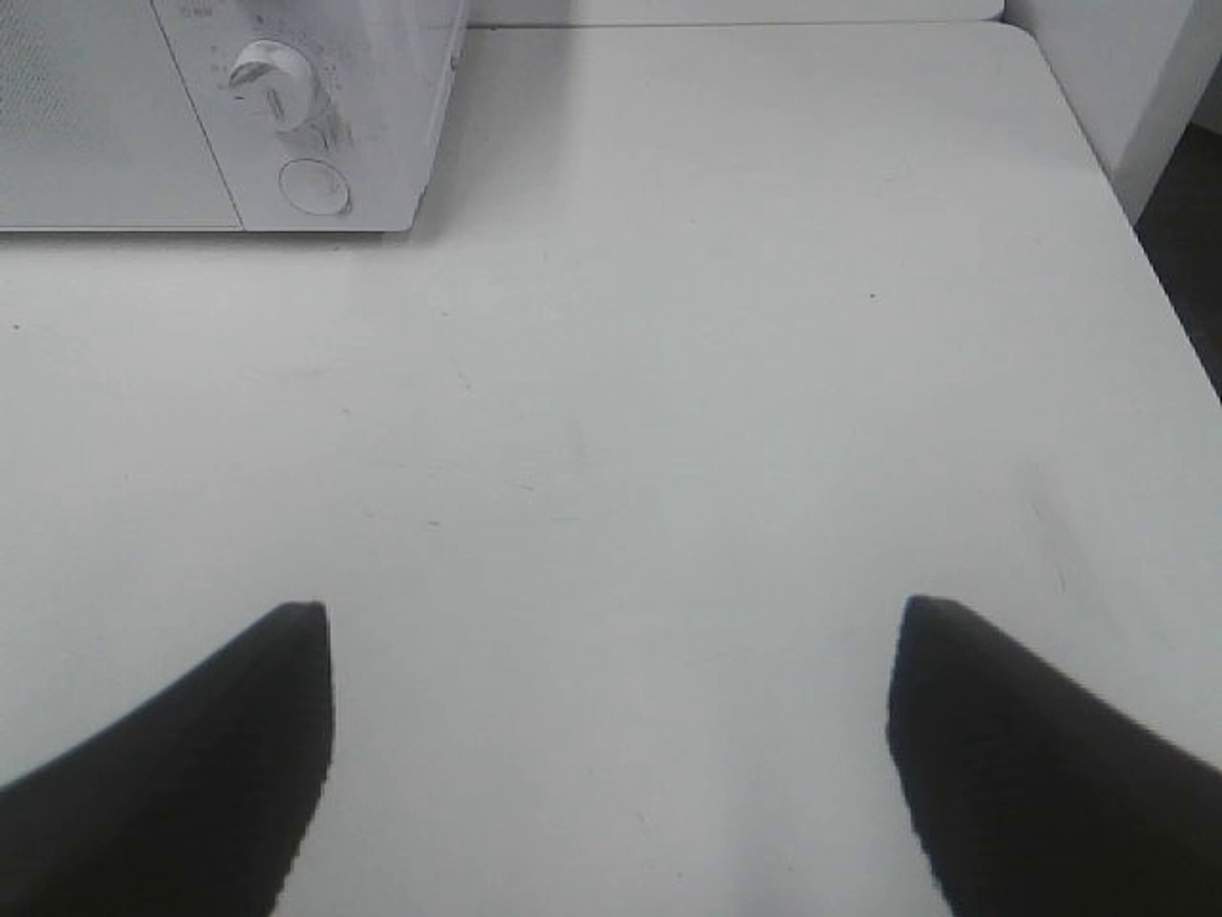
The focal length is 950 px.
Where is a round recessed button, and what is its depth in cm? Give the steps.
Pixel: (316, 190)
Edges: (281, 187), (348, 187)
Size in pixels = 348 - 281 = 67 px
True size ~ 3.5 cm
Distance from the camera = focal length * true size / size in pixels = 950 * 3.5 / 67 = 49.6 cm
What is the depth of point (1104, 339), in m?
0.483
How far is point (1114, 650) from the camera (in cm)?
37.9
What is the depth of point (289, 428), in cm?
46.0
